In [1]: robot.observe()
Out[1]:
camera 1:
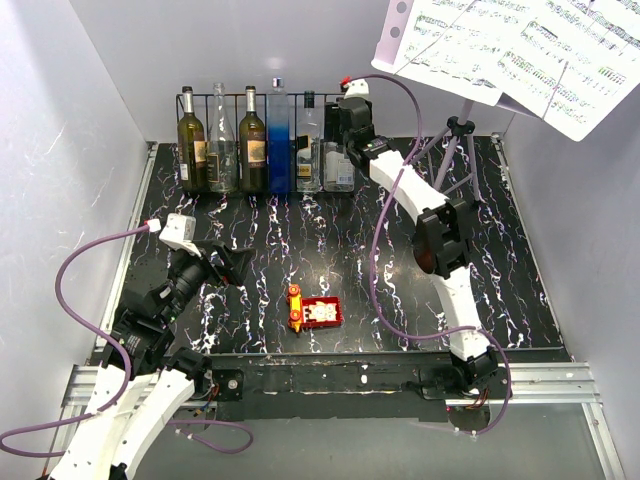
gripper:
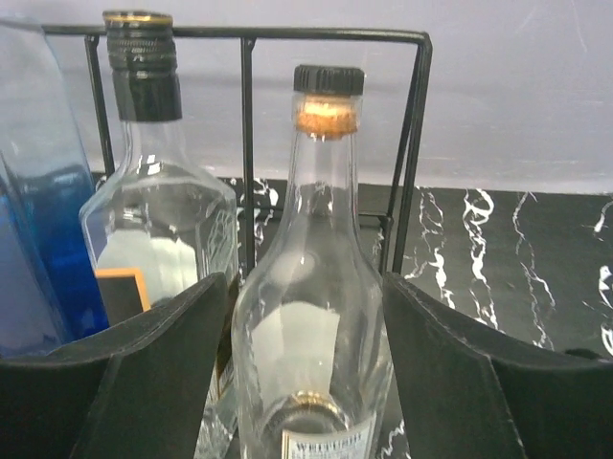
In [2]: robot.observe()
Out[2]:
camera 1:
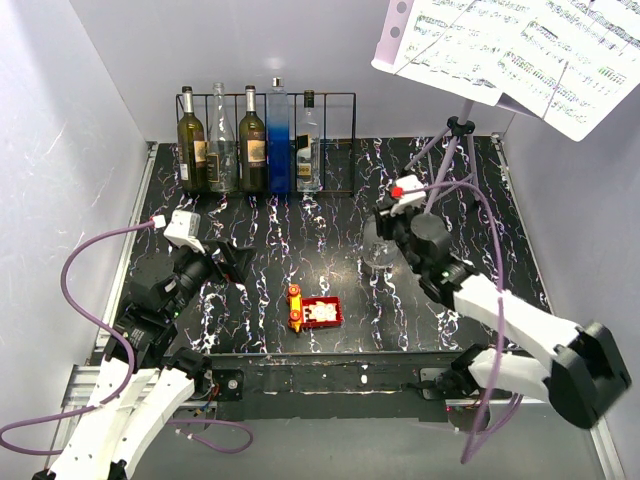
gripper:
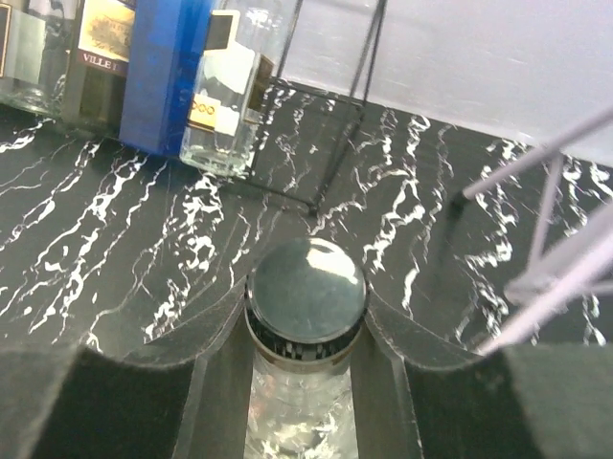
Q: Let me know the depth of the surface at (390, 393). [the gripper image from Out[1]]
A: ~30.1 centimetres
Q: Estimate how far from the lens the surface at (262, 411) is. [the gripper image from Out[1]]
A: ~19.0 centimetres
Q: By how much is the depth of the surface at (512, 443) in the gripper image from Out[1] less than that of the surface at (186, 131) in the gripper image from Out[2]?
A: 35.6 centimetres
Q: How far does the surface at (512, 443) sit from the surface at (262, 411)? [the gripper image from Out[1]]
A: ~15.1 centimetres
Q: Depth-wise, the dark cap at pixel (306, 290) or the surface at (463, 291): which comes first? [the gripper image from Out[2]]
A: the dark cap at pixel (306, 290)
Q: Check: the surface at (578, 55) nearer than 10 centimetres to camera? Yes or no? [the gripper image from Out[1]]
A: no
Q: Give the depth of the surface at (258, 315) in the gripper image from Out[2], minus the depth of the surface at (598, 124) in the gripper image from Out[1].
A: -17.2 centimetres
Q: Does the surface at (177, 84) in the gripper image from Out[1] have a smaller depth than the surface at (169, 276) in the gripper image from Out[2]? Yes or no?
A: yes
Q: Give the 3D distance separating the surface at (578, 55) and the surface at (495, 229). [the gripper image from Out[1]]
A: ~15.5 centimetres
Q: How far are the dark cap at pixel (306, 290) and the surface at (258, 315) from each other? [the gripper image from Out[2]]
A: ~1.6 centimetres
